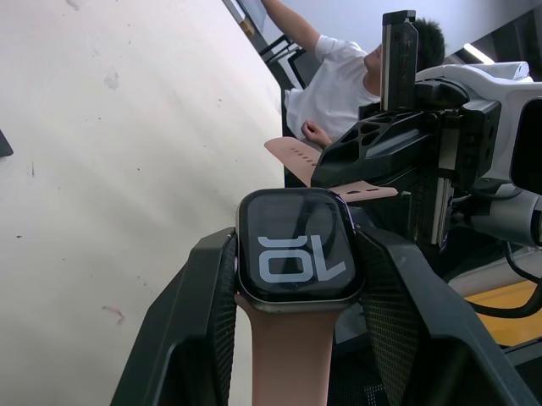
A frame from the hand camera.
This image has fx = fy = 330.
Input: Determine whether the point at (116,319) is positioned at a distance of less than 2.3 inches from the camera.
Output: No
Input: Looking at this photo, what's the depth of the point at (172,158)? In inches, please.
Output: 8.9 inches
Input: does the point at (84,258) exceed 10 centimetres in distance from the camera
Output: Yes
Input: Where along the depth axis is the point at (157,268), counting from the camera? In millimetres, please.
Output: 170 millimetres
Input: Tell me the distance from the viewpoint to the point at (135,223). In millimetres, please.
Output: 171 millimetres
